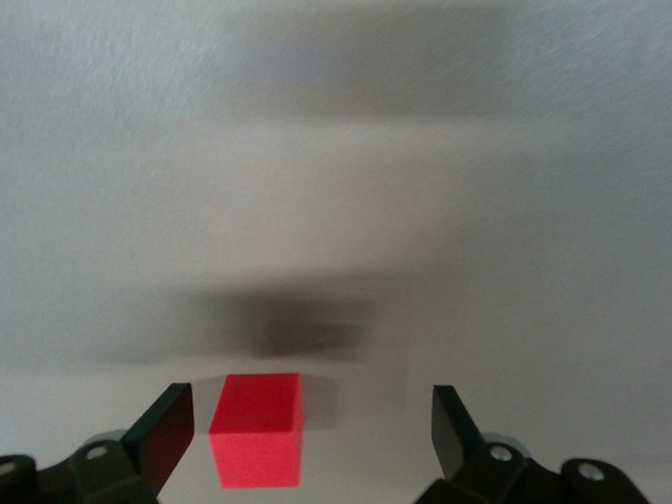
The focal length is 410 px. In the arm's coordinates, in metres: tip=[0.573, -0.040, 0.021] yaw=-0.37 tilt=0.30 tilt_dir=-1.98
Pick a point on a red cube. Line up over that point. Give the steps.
Red cube: pixel (255, 436)
Where the gripper would land: (317, 372)
Error right in the picture ≈ -0.022 m
Error up in the picture ≈ -0.002 m
Picture right, in the arm's axes = (cos(yaw), sin(yaw)) = (cos(-0.37), sin(-0.37)) = (0.932, -0.362)
Picture up, in the arm's axes = (-sin(yaw), cos(yaw)) = (0.362, 0.932)
Move = error right · picture right + error up · picture up = -0.022 · (0.932, -0.362) + (-0.002) · (0.362, 0.932) = (-0.021, 0.006) m
New position = tip + move = (0.573, -0.040) + (-0.021, 0.006) = (0.552, -0.034) m
Length of the move = √((-0.021)² + 0.006²) = 0.022 m
Lined up already (within 0.02 m)? 0.022 ≥ 0.02, so no
